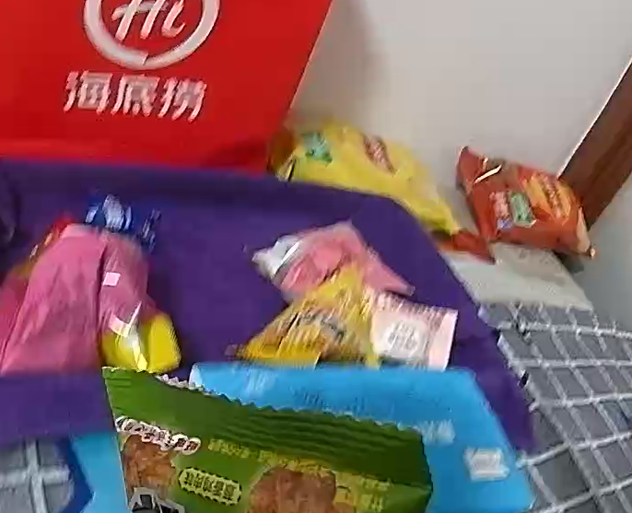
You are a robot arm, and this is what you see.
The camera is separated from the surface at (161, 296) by 33.8 cm.
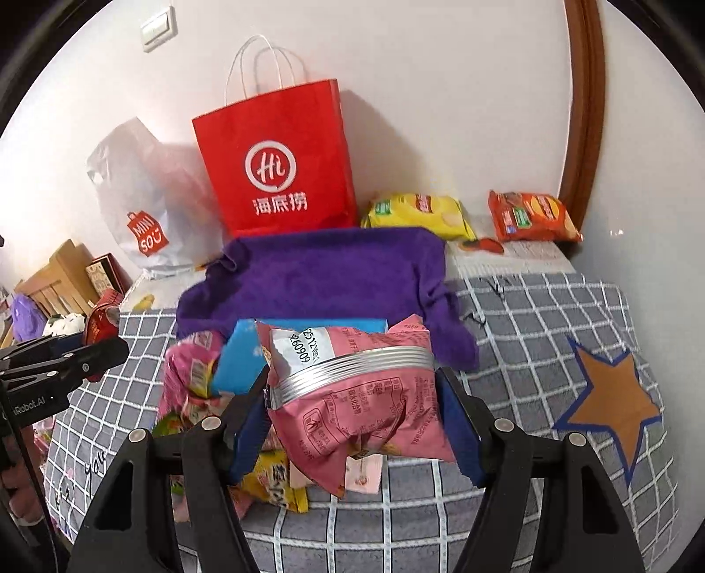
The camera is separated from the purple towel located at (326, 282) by 37.4 cm.
